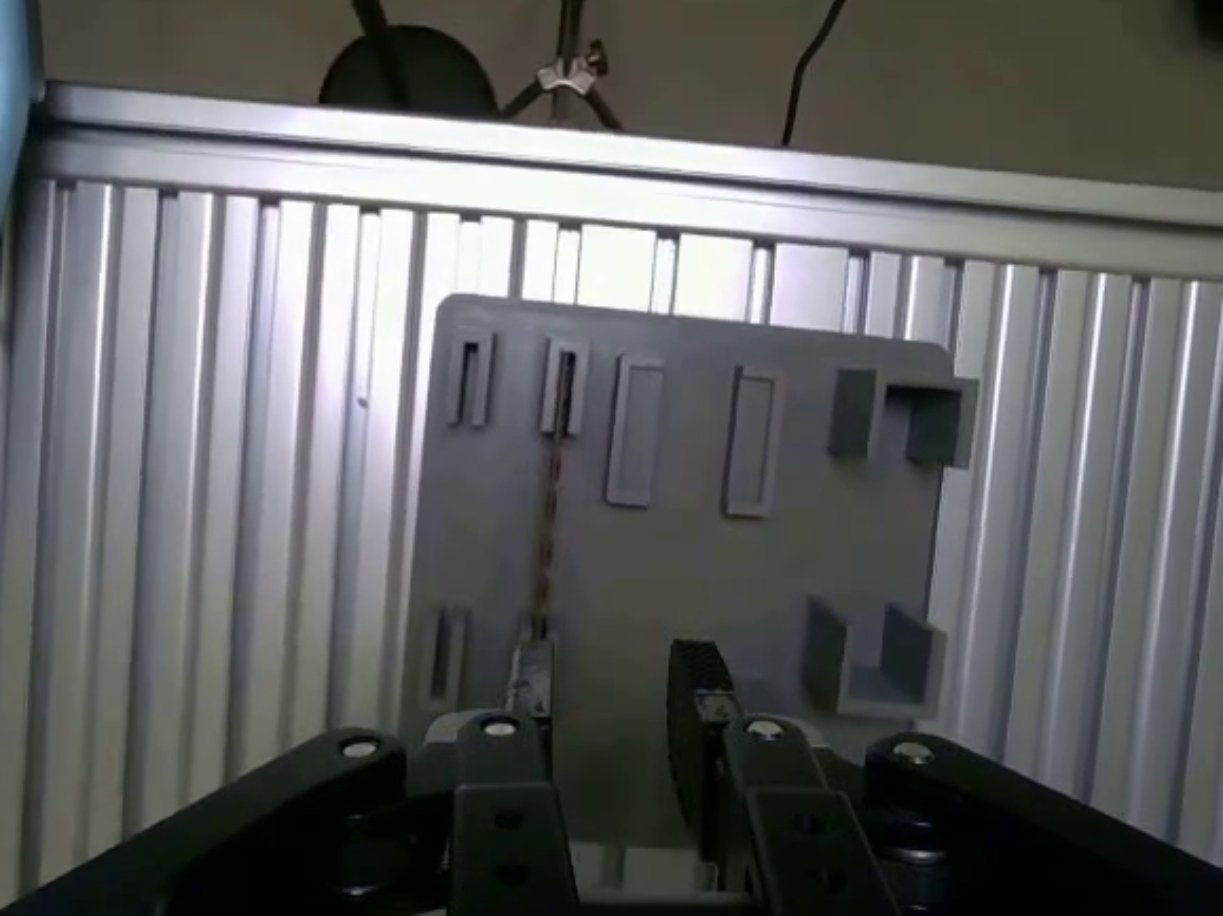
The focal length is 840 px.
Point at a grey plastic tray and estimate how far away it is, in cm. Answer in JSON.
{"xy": [750, 481], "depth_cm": 32.6}
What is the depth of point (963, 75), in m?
1.133
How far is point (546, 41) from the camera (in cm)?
112.0
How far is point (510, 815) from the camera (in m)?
0.094
